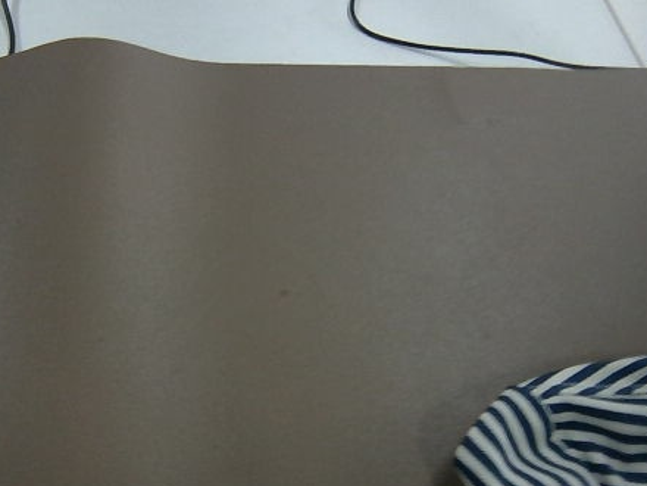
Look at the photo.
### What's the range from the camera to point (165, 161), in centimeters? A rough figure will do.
27 centimeters.

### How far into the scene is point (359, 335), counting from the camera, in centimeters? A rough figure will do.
23 centimeters.

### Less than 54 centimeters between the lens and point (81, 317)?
Yep.

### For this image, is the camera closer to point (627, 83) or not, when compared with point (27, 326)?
Nope.

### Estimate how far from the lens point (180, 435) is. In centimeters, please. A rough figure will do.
20 centimeters.

